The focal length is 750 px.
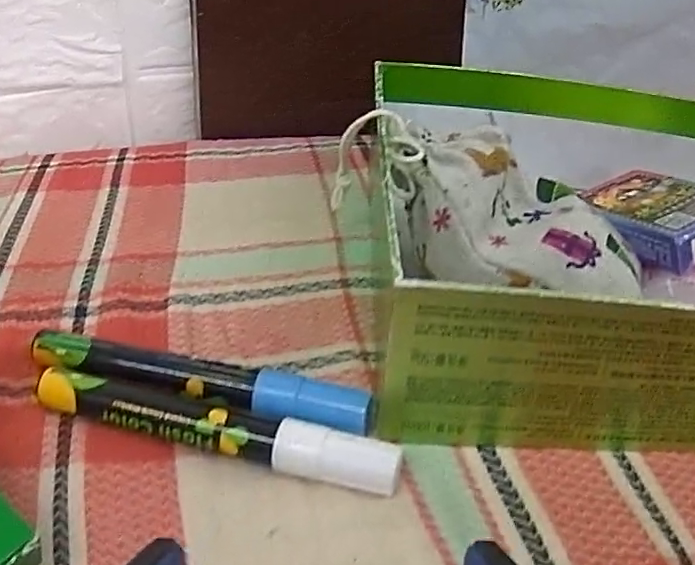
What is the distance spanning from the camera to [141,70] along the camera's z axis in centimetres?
47.1

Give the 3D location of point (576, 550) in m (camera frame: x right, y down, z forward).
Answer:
(0.075, 0.085, 0.222)

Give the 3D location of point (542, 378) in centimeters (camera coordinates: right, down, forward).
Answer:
(6.5, 3.1, 24.1)

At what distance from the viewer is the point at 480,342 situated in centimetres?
23.2

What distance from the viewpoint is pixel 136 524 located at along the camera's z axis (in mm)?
226

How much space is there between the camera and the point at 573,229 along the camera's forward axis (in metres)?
0.293

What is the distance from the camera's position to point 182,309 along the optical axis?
1.040 feet

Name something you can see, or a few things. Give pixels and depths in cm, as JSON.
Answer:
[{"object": "floral drawstring pouch", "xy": [501, 216], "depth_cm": 29.9}, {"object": "green open box", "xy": [581, 391], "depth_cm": 24.4}, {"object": "blue card pack", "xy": [681, 216], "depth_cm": 32.4}]

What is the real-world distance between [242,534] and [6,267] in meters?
0.202

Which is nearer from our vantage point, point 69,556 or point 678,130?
point 69,556

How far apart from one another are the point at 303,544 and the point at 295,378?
62 millimetres

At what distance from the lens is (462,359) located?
0.237m

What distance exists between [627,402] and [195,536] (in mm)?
154

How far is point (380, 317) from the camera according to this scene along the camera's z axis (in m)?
0.264

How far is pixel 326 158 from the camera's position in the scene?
1.502 ft

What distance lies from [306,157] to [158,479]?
262mm

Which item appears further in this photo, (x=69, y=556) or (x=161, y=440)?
(x=161, y=440)

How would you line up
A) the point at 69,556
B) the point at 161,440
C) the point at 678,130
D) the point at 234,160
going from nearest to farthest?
the point at 69,556 → the point at 161,440 → the point at 678,130 → the point at 234,160
